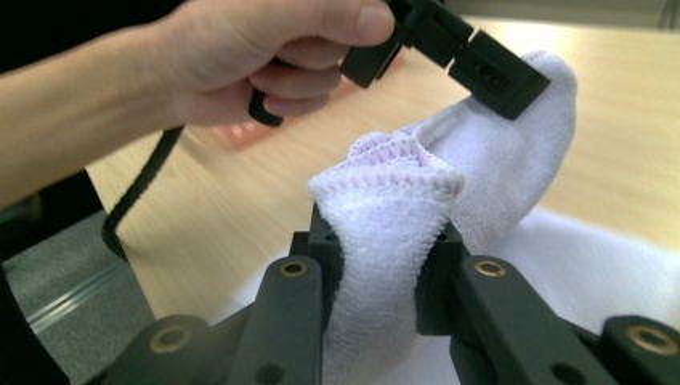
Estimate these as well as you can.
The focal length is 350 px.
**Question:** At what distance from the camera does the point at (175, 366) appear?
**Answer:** About 5.1 cm.

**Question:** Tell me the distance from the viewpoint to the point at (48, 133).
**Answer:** Its depth is about 19.0 cm.

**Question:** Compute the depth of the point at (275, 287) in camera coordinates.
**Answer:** Depth: 6.7 cm.

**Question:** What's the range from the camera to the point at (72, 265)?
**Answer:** That's 132.2 cm.

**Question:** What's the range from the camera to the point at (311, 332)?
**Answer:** Close to 5.5 cm.

